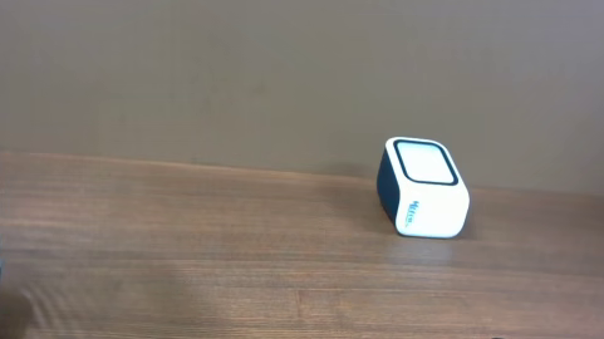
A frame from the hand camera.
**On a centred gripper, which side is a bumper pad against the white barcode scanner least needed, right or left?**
left

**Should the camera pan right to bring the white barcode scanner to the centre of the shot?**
yes

